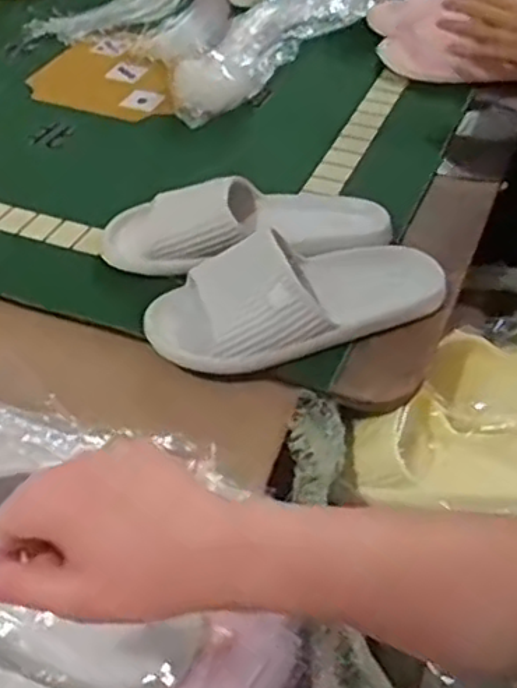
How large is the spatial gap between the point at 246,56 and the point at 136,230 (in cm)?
37.8

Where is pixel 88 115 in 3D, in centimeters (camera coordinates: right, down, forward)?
(-20.6, -27.9, 100.7)

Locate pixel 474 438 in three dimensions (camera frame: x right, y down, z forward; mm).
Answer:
(176, 77, 677)

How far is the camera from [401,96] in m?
1.031

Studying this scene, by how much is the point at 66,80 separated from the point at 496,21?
542 mm

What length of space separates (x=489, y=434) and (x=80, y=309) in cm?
37.2

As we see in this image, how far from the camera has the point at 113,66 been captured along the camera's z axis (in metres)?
1.087

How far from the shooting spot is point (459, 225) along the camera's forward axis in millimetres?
811

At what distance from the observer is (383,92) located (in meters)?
1.023

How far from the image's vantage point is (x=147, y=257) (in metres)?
0.772

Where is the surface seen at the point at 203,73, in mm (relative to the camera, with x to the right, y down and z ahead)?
(-65, -320, 967)

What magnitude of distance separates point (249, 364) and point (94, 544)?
0.320 metres

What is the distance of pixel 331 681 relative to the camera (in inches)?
21.93

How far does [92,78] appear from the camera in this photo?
3.533 feet

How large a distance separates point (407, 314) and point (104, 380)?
0.900ft

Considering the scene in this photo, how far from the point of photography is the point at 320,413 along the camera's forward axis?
67.9 centimetres

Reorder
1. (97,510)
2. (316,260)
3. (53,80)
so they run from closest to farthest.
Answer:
(97,510), (316,260), (53,80)

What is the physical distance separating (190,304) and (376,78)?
0.488 m

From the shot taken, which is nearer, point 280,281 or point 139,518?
point 139,518

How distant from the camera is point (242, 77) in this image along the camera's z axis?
0.945 m

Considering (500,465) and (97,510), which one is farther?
(500,465)

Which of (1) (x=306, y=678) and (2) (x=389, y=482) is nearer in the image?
(1) (x=306, y=678)

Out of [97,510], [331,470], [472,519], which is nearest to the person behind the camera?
[97,510]
